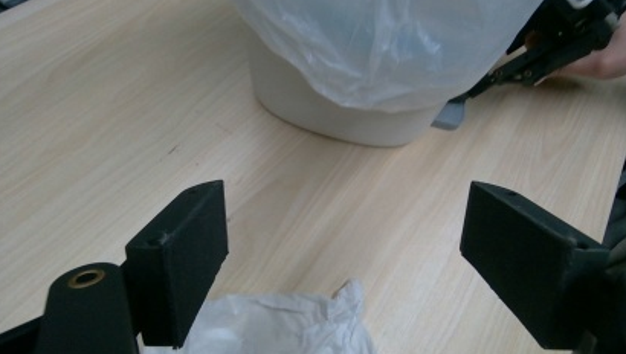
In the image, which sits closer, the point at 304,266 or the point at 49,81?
the point at 304,266

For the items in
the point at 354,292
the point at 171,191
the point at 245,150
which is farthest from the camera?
the point at 245,150

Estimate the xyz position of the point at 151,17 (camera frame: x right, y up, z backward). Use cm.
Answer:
(-17.6, 17.5, -36.3)

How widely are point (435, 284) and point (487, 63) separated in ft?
0.529

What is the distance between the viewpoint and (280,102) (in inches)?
11.40

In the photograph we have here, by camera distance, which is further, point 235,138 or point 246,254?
point 235,138

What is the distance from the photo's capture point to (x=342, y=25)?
15.8cm

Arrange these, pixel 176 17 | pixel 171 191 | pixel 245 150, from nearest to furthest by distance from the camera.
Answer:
pixel 171 191 < pixel 245 150 < pixel 176 17

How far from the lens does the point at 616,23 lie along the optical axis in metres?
0.240

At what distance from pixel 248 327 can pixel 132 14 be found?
13.69 inches

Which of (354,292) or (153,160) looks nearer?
(354,292)

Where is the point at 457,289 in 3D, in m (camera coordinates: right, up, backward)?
(0.111, -0.086, -0.252)

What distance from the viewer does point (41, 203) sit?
0.830 ft

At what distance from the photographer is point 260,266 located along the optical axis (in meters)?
0.246

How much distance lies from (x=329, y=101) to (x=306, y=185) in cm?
7.2

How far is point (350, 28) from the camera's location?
15.8 centimetres

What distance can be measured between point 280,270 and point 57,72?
0.934 ft

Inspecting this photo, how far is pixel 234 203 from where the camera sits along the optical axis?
10.55 inches

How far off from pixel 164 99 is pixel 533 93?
38.8 cm

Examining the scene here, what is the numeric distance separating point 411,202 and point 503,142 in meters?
0.125

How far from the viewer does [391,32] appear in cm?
15.3

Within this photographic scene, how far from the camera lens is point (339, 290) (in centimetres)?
23.7

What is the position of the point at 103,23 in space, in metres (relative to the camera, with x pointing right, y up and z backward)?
(-0.223, 0.163, -0.352)
